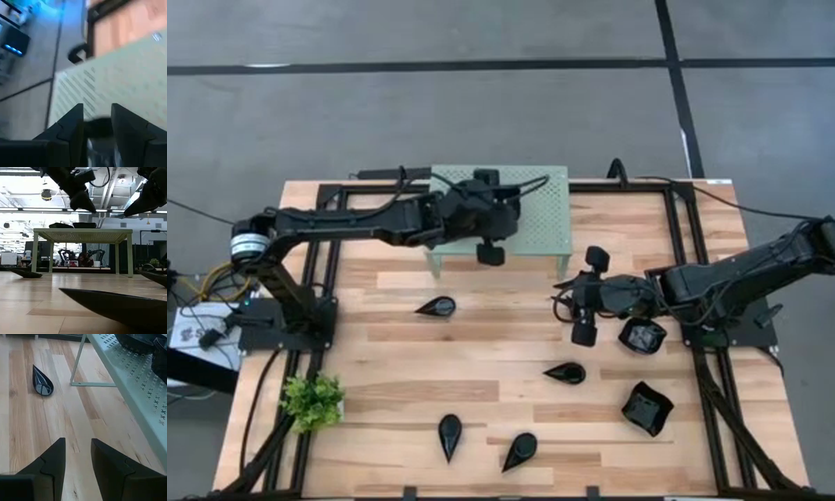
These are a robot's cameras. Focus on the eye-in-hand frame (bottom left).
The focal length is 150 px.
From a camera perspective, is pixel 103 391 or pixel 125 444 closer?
pixel 125 444

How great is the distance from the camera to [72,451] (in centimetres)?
29.3

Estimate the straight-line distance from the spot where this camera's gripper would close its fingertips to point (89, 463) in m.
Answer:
0.19

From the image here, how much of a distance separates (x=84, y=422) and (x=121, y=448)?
0.10 m

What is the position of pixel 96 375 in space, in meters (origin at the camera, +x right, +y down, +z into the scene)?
(0.038, -0.130, 0.481)

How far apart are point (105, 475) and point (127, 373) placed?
18.3 cm

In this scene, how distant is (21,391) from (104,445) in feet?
1.02

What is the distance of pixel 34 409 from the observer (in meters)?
0.33

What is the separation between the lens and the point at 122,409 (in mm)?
416

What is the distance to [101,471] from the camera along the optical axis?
3.39 inches

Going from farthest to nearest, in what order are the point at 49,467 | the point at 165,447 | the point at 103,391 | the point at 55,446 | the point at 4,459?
1. the point at 103,391
2. the point at 4,459
3. the point at 165,447
4. the point at 55,446
5. the point at 49,467

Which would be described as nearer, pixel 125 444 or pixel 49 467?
pixel 49 467

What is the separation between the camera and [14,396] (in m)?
0.33

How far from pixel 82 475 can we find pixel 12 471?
120 millimetres

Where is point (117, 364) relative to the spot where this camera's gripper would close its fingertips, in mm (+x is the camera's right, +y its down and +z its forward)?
(53, -100, 126)

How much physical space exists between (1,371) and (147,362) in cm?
33.6

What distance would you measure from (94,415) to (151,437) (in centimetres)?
20.9

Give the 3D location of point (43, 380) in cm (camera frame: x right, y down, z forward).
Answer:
(-10.0, -9.4, 37.2)

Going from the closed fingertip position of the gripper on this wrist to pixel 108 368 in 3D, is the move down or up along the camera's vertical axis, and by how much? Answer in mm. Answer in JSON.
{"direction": "up", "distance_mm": 93}

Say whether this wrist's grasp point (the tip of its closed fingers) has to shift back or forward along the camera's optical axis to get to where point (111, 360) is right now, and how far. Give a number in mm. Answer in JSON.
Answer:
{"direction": "forward", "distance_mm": 129}

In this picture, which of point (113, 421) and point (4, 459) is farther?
point (113, 421)

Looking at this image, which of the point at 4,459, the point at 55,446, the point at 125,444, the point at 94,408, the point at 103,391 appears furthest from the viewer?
the point at 103,391

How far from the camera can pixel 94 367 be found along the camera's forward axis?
0.51 m

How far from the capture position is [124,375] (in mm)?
222

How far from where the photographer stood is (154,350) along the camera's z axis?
0.808 ft

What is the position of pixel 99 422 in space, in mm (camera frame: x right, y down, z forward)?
(37, 12, 363)

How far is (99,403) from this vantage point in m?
0.41
